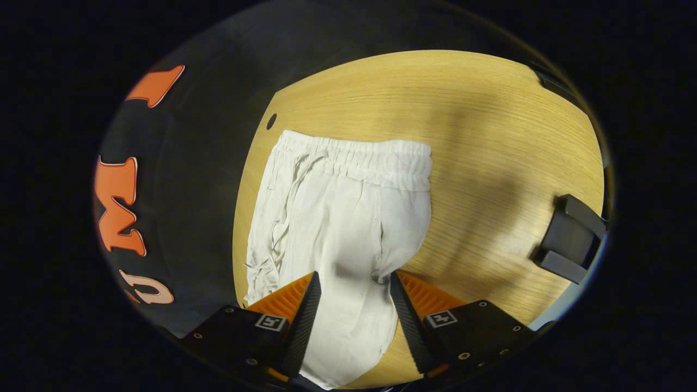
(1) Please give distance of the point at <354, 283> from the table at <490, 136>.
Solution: 19.1 centimeters
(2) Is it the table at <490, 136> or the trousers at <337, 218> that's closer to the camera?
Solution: the table
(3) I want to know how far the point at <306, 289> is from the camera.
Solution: 11.0 centimeters
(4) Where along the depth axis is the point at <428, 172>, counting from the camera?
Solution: 12.8 centimeters
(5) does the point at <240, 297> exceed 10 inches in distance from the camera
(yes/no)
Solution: yes
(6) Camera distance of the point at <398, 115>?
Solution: 15.2 centimeters
